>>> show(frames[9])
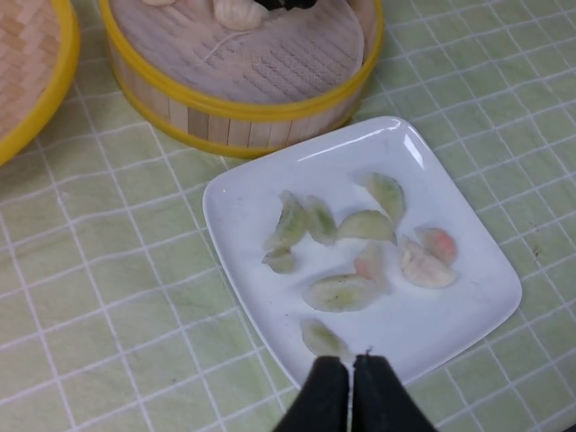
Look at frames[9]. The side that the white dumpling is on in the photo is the right.
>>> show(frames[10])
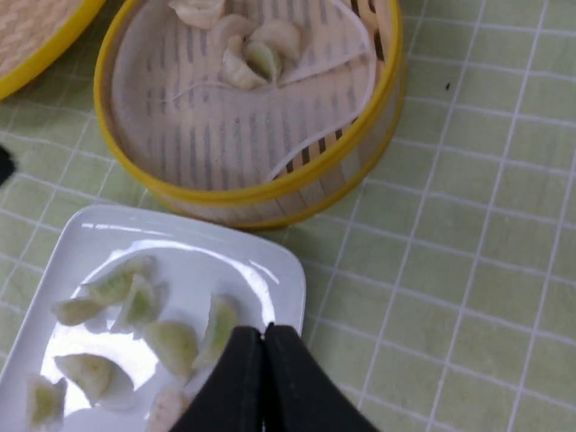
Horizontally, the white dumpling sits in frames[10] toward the left.
